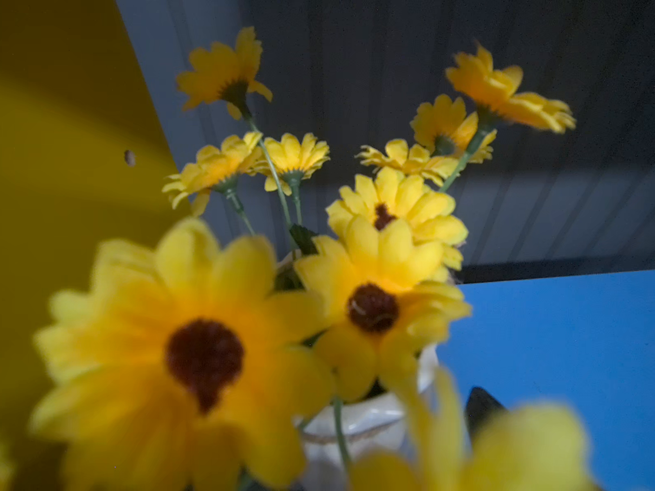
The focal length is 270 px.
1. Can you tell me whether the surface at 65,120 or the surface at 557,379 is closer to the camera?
The surface at 65,120
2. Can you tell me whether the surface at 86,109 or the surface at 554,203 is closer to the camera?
The surface at 86,109
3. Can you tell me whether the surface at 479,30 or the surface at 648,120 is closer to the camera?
The surface at 479,30
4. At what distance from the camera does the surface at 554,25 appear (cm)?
24.2 cm
